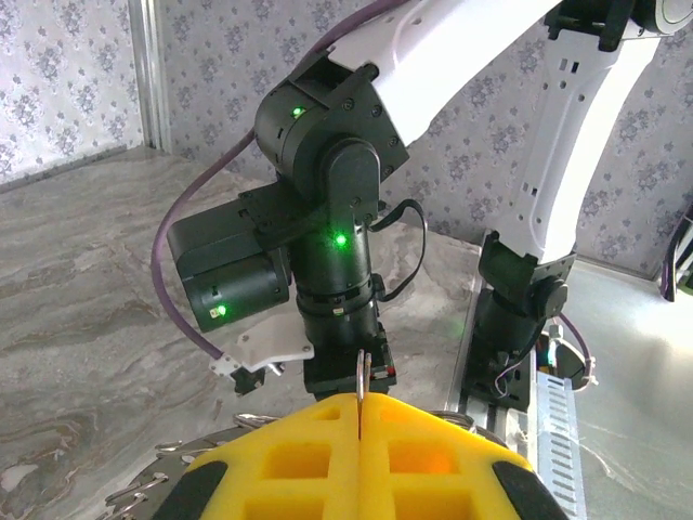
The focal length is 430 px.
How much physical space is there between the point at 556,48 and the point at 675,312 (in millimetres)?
504

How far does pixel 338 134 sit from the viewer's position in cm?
22.3

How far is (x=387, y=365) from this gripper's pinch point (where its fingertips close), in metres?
0.216

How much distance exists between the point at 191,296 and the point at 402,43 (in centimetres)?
18.1

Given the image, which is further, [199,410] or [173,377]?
[173,377]

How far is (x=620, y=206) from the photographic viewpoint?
689mm

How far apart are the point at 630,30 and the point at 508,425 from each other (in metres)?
0.349

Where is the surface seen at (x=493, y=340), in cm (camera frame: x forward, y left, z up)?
(48.3, -16.1, -9.1)

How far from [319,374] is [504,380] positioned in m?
0.243

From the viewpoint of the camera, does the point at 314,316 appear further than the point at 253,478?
Yes

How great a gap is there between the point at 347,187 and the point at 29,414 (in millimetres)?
339

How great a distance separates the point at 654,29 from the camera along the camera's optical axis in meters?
0.294

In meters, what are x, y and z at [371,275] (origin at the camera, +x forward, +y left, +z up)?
(0.304, -0.014, -0.011)

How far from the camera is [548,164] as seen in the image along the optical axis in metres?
0.364

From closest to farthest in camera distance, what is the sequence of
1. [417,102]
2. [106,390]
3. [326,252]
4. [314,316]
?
[417,102], [326,252], [314,316], [106,390]

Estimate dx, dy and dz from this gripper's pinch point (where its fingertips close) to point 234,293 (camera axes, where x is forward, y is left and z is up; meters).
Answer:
(0.156, 0.070, 0.016)

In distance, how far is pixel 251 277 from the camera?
25.1cm

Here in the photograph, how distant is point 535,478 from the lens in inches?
2.39

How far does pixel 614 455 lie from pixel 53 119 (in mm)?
931

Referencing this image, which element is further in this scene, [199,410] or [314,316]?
[199,410]

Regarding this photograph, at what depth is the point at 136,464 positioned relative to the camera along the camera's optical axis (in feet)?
1.089

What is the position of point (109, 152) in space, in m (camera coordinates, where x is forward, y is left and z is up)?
(0.846, 0.486, 0.218)

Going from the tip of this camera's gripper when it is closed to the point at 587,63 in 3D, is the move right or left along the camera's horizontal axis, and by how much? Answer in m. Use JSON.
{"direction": "right", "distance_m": 0.177}

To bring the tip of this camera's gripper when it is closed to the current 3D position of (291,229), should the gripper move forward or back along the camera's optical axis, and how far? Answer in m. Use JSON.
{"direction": "forward", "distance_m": 0.152}

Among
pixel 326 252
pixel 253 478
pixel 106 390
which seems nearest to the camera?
pixel 253 478

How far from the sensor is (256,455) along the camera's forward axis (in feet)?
0.217

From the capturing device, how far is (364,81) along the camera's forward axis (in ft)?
0.713
